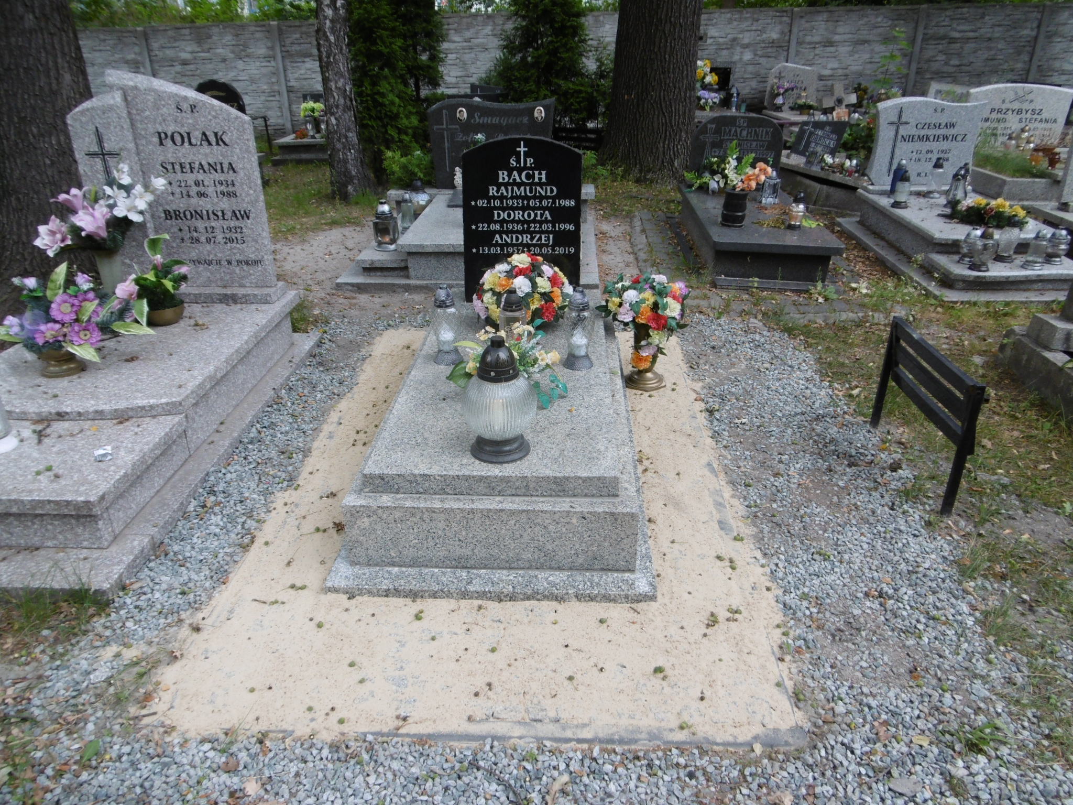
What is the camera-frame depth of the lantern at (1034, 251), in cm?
465.5
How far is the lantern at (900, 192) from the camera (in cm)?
568.2
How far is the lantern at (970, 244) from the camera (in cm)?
478.1
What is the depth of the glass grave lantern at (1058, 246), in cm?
484.0
